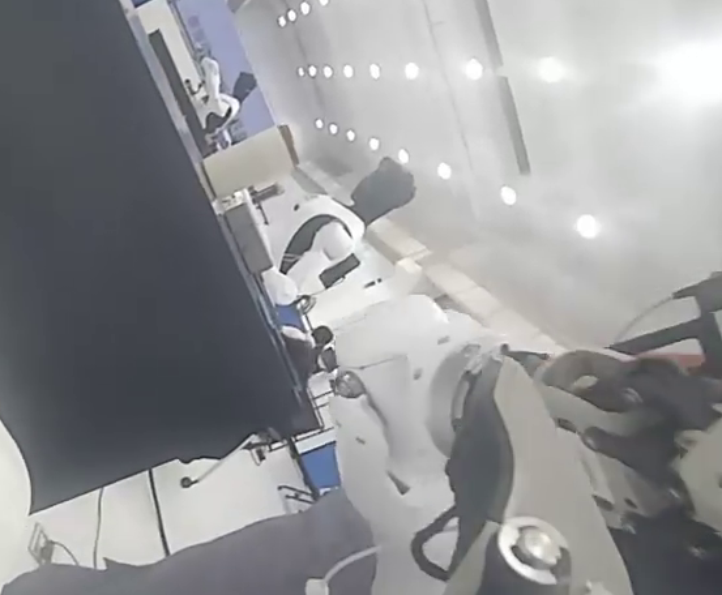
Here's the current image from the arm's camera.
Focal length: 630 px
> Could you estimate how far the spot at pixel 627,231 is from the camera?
Estimated at 235.1in.
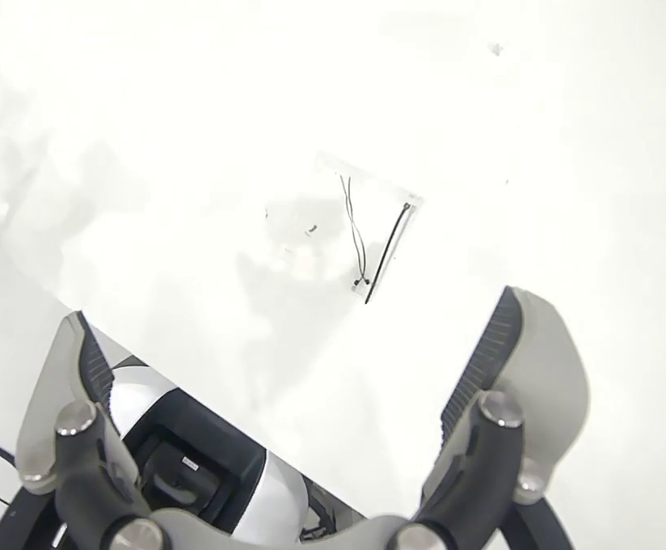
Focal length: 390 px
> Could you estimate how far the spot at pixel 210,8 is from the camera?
Estimated at 12.5in.
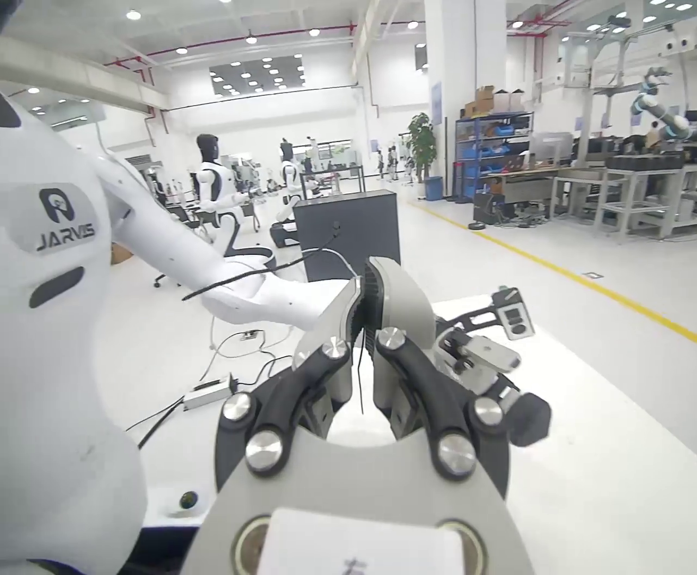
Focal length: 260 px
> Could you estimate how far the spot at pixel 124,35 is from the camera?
Estimated at 145.7in.
